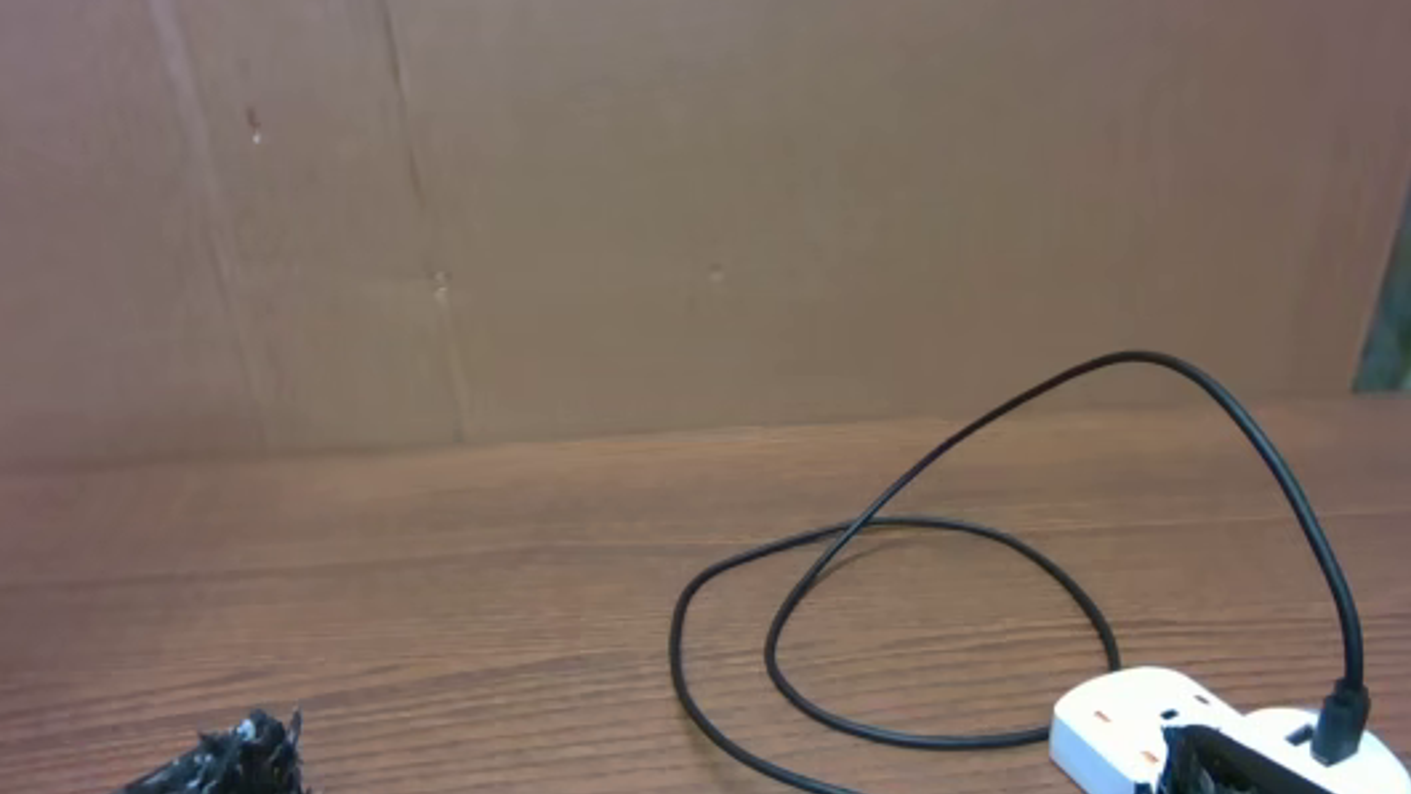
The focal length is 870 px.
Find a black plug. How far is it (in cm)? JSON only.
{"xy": [1345, 707], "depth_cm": 25.1}
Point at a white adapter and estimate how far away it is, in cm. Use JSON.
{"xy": [1114, 715], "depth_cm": 32.5}
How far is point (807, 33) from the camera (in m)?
0.550
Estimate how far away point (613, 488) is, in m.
0.570
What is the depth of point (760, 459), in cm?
59.8
